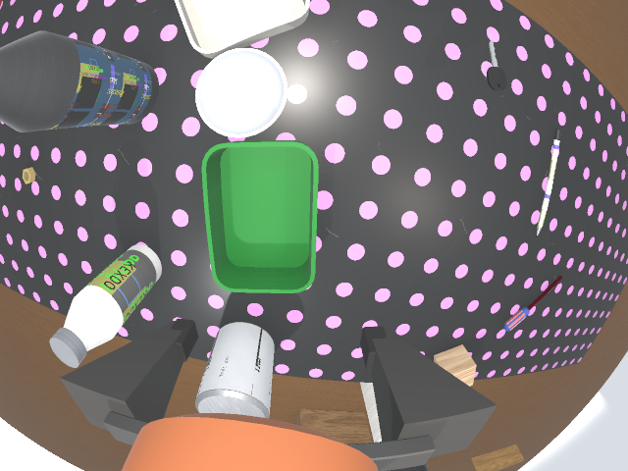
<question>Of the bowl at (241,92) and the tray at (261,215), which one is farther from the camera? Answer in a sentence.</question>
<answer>Comparing the bowl at (241,92) and the tray at (261,215), the more distant object is the tray.</answer>
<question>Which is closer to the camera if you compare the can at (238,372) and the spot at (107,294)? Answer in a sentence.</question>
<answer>For the can at (238,372) versus the spot at (107,294), closer to the camera is the spot at (107,294).</answer>
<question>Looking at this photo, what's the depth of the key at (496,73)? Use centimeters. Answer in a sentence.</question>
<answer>The camera is separated from the key at (496,73) by 22.5 centimeters.</answer>
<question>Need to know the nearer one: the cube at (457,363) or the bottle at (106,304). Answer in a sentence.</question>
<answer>Of the two, the cube at (457,363) and the bottle at (106,304), the one nearest the camera is the bottle.</answer>
